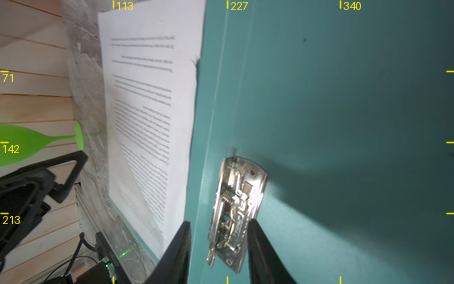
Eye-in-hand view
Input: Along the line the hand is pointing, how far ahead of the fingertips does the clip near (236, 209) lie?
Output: 30 mm.
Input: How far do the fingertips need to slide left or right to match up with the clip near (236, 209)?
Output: 18 mm to the right.
